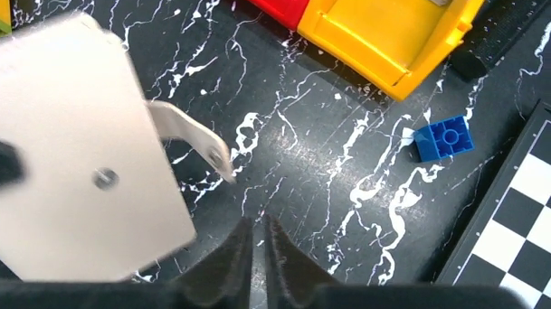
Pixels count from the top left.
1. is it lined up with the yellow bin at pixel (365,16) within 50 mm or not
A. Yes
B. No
B
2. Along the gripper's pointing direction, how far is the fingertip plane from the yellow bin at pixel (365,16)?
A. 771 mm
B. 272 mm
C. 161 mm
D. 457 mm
B
